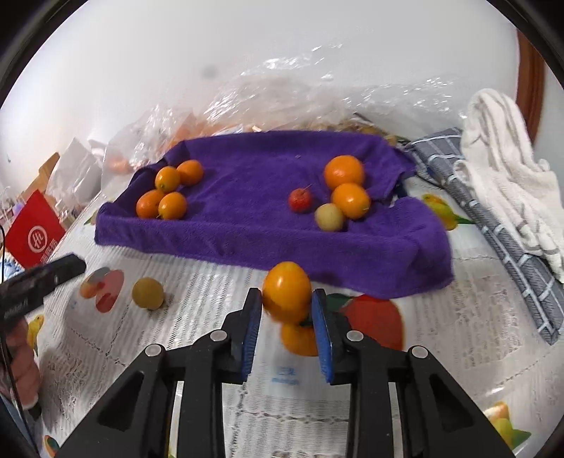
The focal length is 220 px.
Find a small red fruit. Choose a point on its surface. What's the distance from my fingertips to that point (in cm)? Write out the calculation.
Where the fingertips would meet: pixel (288, 299), depth ≈ 12.9 cm
Small red fruit: pixel (300, 199), depth ≈ 19.6 cm
Ahead = object depth − fingertip depth = 19.6 − 12.9 = 6.7 cm
Right of the fingertips ≈ 1.2 cm
Down from the fingertips ≈ -7.3 cm
Total distance = √(ahead² + right² + down²) = √(6.7² + 1.2² + (-7.3)²) = 10.0 cm
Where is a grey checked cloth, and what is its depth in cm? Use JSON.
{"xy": [433, 153], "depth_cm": 22.4}
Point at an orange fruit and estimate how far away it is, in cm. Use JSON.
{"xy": [343, 169], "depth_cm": 20.1}
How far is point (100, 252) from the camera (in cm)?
20.3
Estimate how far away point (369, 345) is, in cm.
7.1
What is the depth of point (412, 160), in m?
0.243
